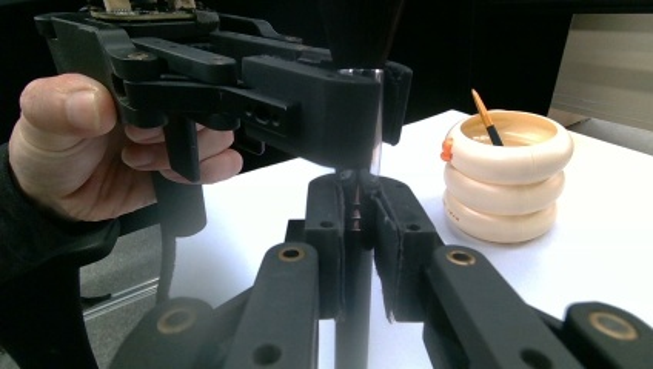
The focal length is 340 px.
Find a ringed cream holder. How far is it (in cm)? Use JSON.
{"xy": [504, 180], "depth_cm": 26.9}
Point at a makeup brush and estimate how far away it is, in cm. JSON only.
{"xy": [476, 99], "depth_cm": 32.4}
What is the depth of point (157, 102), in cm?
9.6
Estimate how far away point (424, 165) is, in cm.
45.4
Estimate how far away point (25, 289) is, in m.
0.320
